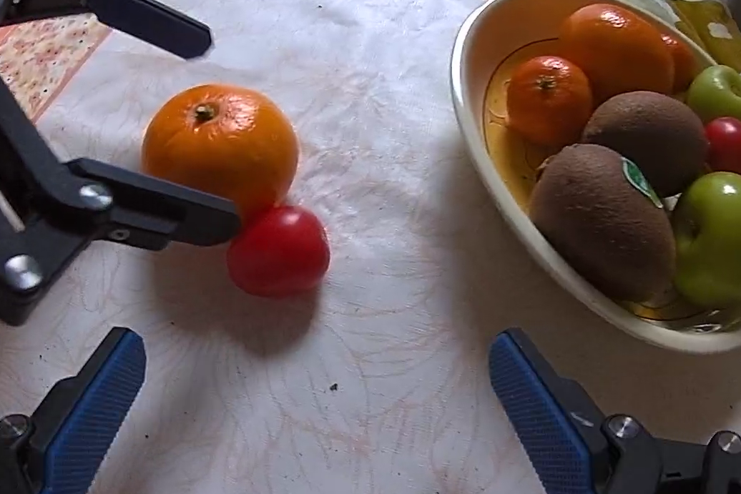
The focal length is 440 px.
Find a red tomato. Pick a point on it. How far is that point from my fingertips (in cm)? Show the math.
Where the fingertips would meet: pixel (317, 333), depth ≈ 12.9 cm
Red tomato: pixel (279, 254), depth ≈ 14.0 cm
Forward = object depth - fingertip depth = 14.0 - 12.9 = 1.1 cm
Right of the fingertips ≈ -1.2 cm
Down from the fingertips ≈ -2.3 cm
Distance = √(forward² + right² + down²) = √(1.1² + (-1.2)² + (-2.3)²) = 2.8 cm
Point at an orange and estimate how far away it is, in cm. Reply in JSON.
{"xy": [224, 141], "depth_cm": 13.7}
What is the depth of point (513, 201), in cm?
13.0
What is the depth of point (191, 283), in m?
0.160
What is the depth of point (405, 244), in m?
0.162
